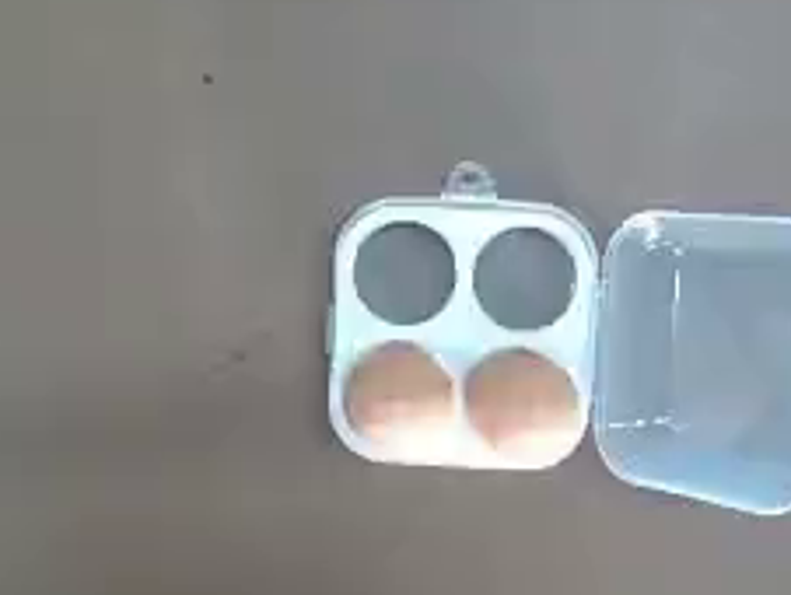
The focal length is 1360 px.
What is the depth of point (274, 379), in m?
0.567
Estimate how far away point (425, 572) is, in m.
0.577
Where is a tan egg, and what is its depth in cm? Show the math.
Pixel: (519, 400)
Edges: (483, 364), (570, 451)
Size in pixels = sqrt((570 - 483)^2 + (451 - 364)^2) = 123 px
Real size: about 4.8 cm
Depth = focal length * real size / size in pixels = 1360 * 4.8 / 123 = 53.1 cm
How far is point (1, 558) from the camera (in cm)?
58.6
